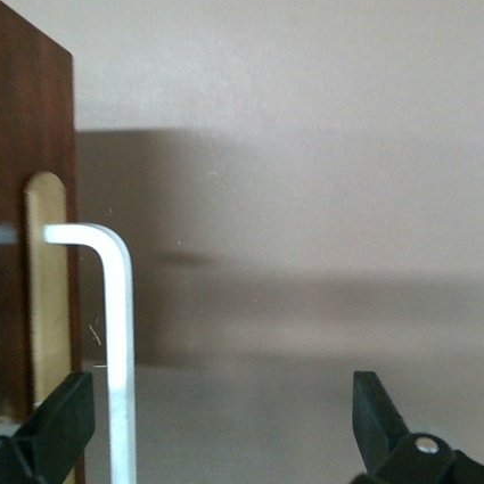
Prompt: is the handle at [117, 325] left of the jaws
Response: yes

